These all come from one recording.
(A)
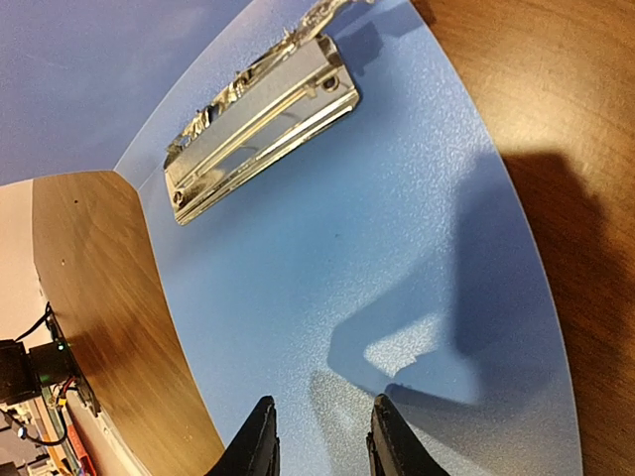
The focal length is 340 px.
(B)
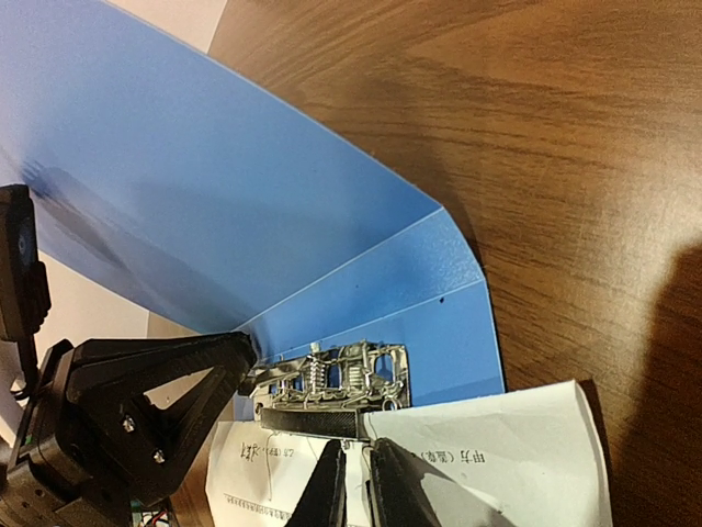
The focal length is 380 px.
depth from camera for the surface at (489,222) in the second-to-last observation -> 7.7 cm
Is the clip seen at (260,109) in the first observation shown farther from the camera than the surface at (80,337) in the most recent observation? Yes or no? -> no
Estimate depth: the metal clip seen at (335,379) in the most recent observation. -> 11.3 cm
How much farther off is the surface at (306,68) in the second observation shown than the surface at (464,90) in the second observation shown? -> 8.0 cm
